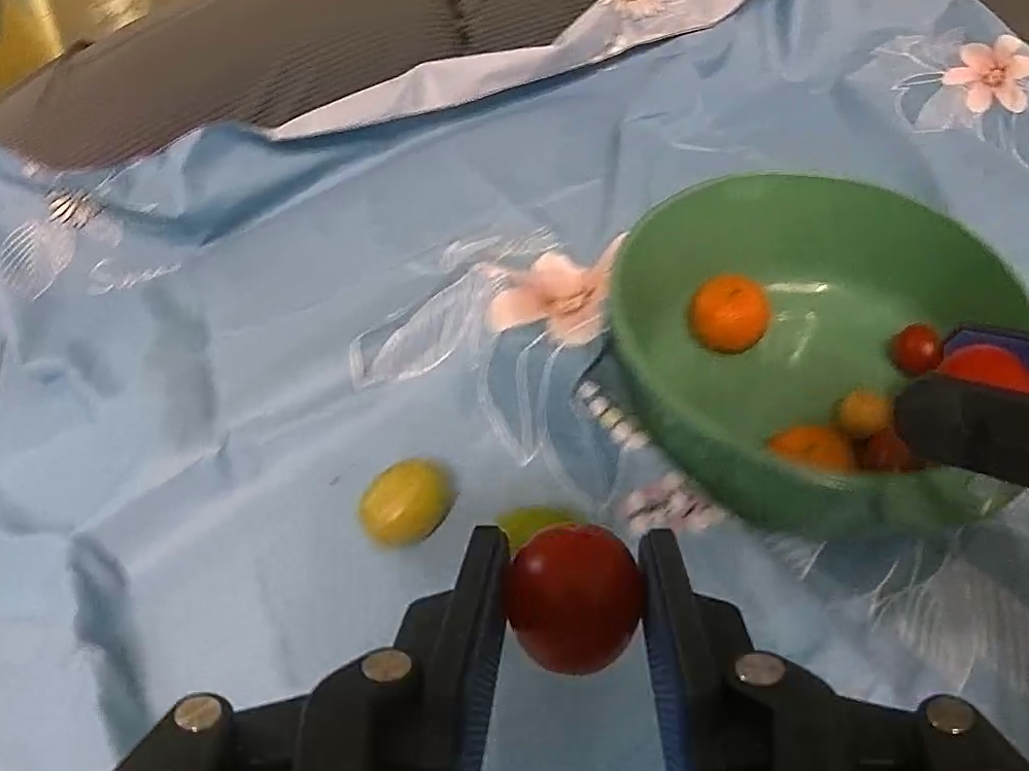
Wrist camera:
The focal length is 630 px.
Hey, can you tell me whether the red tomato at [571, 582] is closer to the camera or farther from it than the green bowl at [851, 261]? closer
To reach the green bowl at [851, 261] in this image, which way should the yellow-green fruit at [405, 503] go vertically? up
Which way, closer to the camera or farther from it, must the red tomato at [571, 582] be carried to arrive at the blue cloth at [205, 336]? farther
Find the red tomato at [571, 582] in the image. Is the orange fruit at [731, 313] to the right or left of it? right
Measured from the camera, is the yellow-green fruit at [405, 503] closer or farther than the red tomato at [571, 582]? farther
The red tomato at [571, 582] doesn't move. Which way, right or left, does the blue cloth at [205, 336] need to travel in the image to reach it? right
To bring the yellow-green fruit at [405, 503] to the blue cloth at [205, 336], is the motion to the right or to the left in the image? left
